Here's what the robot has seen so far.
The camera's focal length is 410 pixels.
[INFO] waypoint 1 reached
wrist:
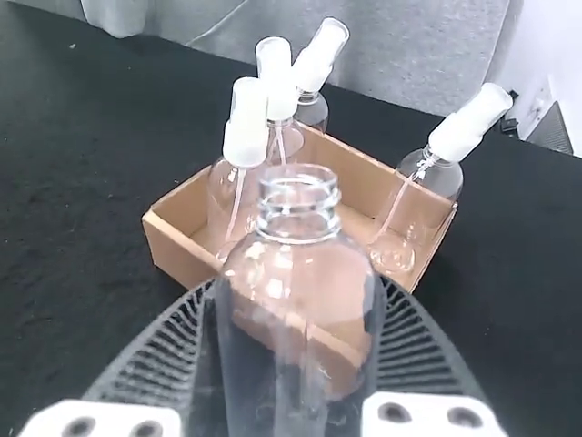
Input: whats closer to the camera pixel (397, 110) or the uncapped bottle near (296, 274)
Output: uncapped bottle near (296, 274)
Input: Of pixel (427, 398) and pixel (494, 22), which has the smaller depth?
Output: pixel (427, 398)
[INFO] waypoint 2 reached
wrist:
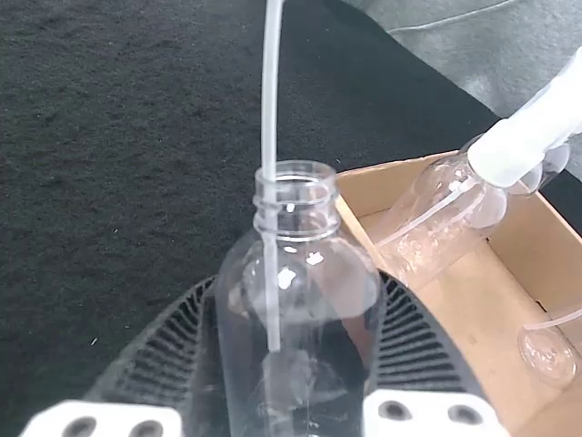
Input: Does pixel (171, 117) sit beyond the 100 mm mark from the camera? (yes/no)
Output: yes
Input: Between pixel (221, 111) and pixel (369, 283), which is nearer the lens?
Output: pixel (369, 283)
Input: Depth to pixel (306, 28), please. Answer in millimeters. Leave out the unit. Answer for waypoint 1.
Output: 440
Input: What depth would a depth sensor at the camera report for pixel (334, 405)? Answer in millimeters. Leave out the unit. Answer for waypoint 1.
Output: 103
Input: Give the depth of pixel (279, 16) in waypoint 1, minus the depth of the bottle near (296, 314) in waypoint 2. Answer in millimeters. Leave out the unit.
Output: 337
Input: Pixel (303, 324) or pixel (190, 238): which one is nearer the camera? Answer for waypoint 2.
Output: pixel (303, 324)
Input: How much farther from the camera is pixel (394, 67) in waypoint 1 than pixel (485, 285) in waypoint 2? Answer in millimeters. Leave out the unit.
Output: 190
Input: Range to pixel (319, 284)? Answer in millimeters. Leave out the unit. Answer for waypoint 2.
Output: 99
